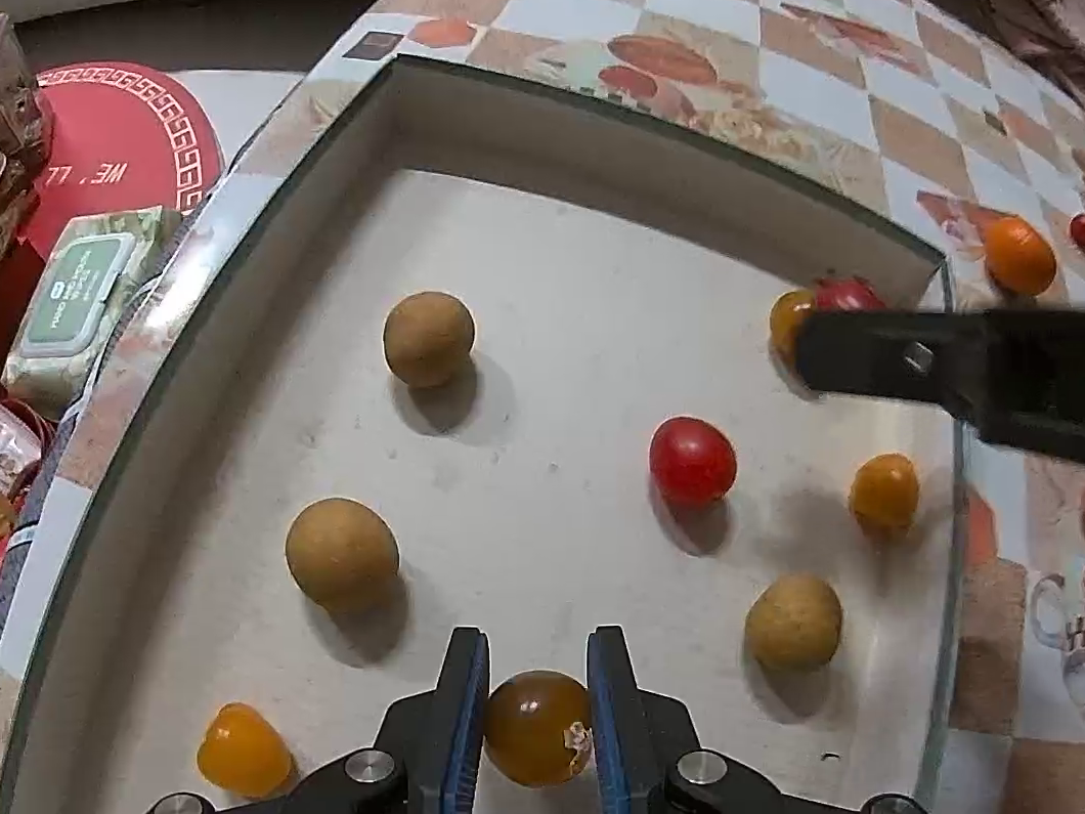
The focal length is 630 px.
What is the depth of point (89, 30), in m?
0.959
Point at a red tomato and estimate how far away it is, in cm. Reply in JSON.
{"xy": [694, 461], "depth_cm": 15.4}
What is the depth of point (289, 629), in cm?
14.6
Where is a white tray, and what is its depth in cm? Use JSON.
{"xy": [620, 257], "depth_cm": 19.8}
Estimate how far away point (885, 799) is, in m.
0.064
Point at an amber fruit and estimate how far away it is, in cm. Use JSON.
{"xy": [534, 733], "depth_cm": 11.2}
